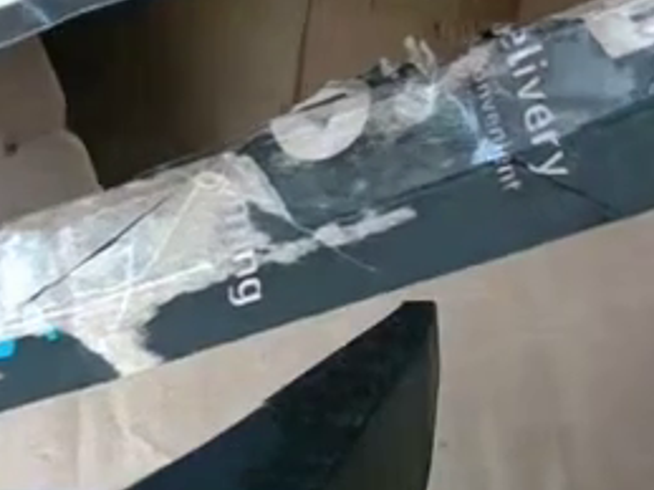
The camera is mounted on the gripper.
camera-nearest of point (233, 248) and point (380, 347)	Point (380, 347).
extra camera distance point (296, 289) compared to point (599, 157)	2.1 cm.
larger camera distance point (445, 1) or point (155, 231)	Point (445, 1).
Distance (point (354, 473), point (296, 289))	6.3 cm.
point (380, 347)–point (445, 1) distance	12.9 cm.
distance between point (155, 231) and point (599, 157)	7.1 cm.
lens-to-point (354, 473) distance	6.9 cm.
